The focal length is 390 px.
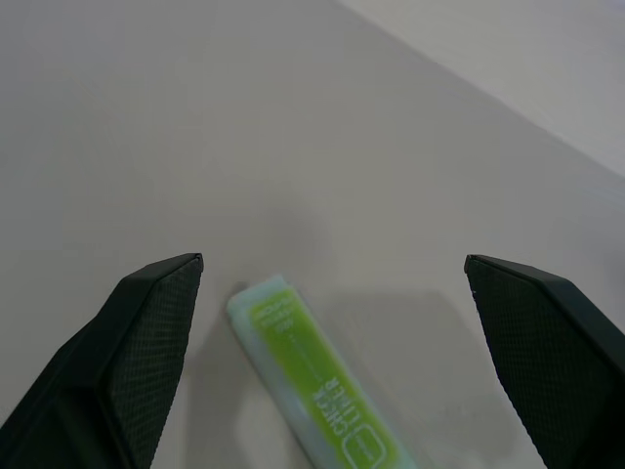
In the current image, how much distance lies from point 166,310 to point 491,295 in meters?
0.073

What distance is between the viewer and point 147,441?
69mm

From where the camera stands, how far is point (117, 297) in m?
0.070

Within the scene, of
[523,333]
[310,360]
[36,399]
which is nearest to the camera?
[36,399]

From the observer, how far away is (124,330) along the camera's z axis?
2.46 inches

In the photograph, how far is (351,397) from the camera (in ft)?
0.410

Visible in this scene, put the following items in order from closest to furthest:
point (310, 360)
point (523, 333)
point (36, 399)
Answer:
point (36, 399) < point (523, 333) < point (310, 360)

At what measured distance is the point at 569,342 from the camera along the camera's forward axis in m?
0.064

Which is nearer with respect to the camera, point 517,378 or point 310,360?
point 517,378

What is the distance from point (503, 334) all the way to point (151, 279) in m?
0.075

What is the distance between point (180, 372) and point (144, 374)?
20mm

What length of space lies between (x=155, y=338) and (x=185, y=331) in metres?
0.019

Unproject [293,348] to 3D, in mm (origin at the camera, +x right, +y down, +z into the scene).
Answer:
(-6, 37, 130)

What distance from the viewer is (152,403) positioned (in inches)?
2.81

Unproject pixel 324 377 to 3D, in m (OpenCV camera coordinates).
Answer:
(0.004, 0.046, 0.127)

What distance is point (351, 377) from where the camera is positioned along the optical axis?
0.130m

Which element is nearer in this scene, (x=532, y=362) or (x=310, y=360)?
(x=532, y=362)

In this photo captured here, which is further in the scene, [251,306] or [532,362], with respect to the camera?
[251,306]

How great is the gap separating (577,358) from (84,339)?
3.17 inches

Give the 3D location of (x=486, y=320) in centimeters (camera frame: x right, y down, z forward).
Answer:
(4.2, 2.0, 9.2)

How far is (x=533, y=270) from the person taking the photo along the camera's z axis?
0.269 feet

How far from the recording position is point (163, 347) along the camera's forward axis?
76mm
